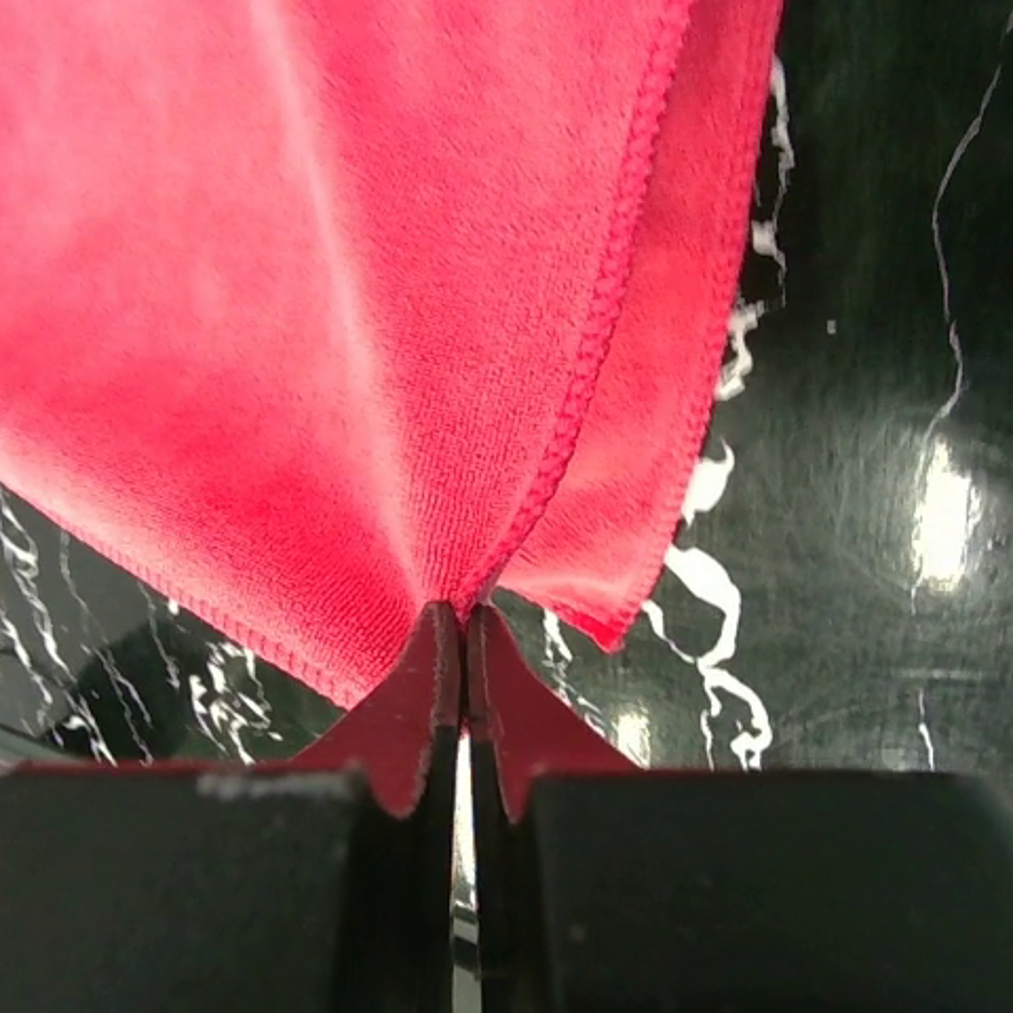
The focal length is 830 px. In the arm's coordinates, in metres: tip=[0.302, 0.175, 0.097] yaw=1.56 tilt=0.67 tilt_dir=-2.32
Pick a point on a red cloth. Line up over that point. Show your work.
Red cloth: at (309, 296)
Spot straight below the gripper: (557, 538)
Gap right in the picture ≈ -0.059 m
Gap up in the picture ≈ 0.048 m
Picture right, in the arm's axes = (cos(yaw), sin(yaw)) = (cos(1.56), sin(1.56)) = (0.011, 1.000)
Picture up, in the arm's axes = (-sin(yaw), cos(yaw)) = (-1.000, 0.011)
Move = gap right × picture right + gap up × picture up = -0.059 × (0.011, 1.000) + 0.048 × (-1.000, 0.011) = (-0.049, -0.058) m
Goal = tip + move = (0.302, 0.175) + (-0.049, -0.058) = (0.253, 0.117) m
Distance to move = √((-0.049)² + (-0.058)²) = 0.076 m
Lined up to begin with (within 0.02 m)? 0.076 ≥ 0.02, so no
